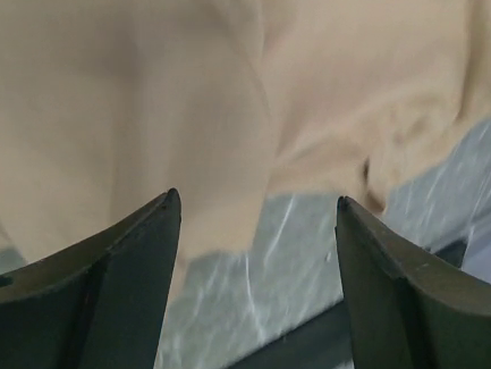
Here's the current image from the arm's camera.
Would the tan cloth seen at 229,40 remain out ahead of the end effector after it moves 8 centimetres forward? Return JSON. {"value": true}
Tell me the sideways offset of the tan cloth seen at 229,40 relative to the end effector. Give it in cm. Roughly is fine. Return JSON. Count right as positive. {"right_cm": -2}
